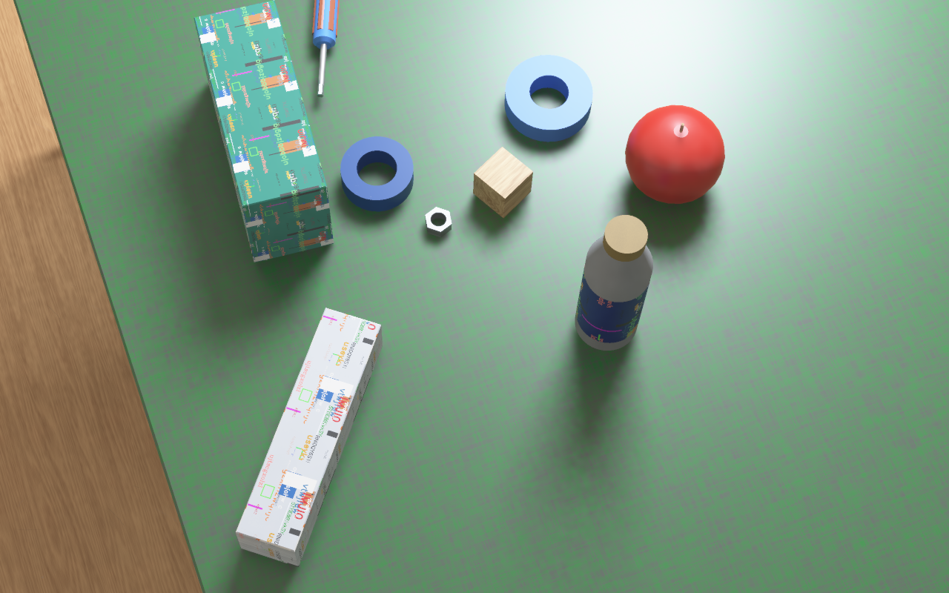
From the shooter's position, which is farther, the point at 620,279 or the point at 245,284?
the point at 245,284

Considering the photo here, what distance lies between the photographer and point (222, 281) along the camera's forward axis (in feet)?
4.290

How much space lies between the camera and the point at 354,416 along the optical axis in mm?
1257

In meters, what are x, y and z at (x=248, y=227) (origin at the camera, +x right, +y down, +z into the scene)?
(-0.169, -0.052, 1.260)

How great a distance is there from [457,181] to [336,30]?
0.169m

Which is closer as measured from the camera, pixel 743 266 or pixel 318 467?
pixel 318 467

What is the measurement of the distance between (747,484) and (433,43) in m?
0.451

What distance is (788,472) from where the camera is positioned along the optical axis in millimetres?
1252

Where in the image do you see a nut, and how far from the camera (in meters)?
(438, 229), 1.320 meters

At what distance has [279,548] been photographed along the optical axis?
46.50 inches

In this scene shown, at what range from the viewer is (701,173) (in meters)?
1.293

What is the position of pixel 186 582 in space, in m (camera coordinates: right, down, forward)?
(-0.317, 0.314, 1.852)

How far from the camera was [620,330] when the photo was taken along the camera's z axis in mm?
1259

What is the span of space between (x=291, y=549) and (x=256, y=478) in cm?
8.3

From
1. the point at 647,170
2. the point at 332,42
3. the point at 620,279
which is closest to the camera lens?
the point at 620,279

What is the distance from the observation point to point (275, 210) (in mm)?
1249

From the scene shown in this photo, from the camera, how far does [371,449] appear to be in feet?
4.109

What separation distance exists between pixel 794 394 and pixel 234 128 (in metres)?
0.467
